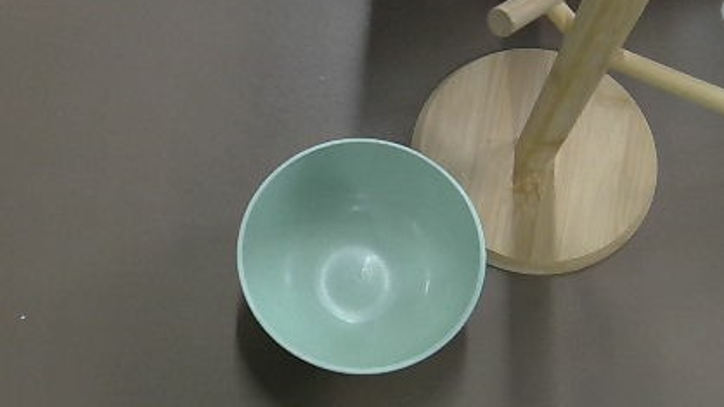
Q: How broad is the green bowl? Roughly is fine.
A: 133 millimetres, roughly.
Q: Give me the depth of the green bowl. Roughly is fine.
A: Estimated at 482 millimetres.
